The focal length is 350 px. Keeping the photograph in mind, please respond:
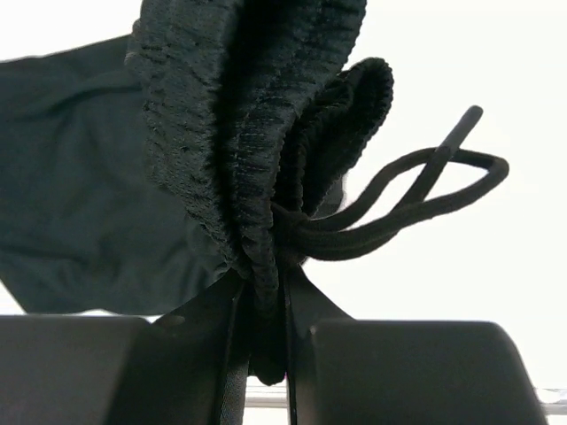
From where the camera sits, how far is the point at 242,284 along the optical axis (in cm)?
10.1

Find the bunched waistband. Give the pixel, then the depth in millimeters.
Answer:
(258, 177), 96 millimeters

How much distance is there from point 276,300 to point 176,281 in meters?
0.251

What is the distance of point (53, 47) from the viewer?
0.289 meters

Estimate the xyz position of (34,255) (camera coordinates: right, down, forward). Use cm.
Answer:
(-24.8, 3.7, 34.1)

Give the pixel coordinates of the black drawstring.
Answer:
[416, 199]

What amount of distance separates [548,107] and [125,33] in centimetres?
34.4

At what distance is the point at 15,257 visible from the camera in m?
0.340

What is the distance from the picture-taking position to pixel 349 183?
0.994 feet

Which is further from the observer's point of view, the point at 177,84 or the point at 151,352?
the point at 177,84

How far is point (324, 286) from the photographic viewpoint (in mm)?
335

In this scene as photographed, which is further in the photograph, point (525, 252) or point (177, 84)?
point (525, 252)

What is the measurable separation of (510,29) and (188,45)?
10.92 inches

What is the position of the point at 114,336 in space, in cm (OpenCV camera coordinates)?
(-1.6, 1.1, 3.2)

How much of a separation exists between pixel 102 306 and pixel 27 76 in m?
0.221

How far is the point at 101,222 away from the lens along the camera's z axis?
324mm

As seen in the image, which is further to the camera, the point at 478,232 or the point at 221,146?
the point at 478,232

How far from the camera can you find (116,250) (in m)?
0.331

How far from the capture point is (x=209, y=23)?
0.081m
